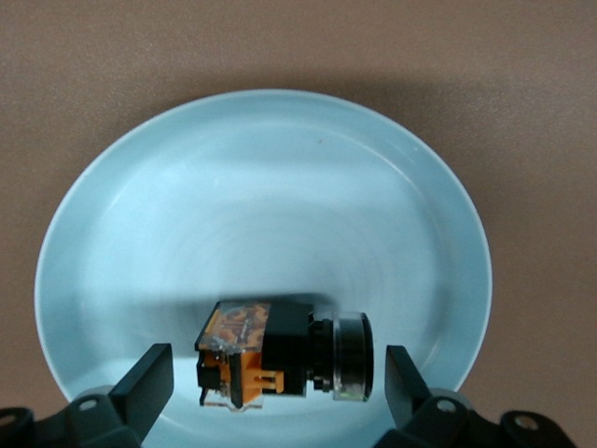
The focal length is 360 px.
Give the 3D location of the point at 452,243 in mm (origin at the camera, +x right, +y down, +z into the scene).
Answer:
(65, 6, 155)

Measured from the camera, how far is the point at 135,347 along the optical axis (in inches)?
6.41

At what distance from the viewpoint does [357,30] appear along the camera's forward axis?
5.37 inches

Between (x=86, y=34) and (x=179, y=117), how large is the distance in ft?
0.155

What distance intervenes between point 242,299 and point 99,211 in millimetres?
68

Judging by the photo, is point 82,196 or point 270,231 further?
point 270,231

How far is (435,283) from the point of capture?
0.164 meters

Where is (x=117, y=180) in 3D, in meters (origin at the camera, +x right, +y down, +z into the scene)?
(-0.068, -0.017, 0.133)

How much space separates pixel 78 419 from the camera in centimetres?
9.8

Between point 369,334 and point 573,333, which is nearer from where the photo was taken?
point 369,334

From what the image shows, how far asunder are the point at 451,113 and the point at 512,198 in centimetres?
5.0

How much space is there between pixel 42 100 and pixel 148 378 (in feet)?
0.360

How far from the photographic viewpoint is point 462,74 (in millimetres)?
145

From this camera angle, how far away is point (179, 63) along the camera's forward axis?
0.439ft

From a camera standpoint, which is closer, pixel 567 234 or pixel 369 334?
pixel 369 334

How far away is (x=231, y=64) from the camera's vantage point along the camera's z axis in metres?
0.136

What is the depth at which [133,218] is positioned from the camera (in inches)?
5.69

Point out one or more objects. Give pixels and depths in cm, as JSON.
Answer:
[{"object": "pale blue plate", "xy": [260, 187], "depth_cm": 14.7}, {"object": "orange switch", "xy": [279, 351], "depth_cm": 13.5}]
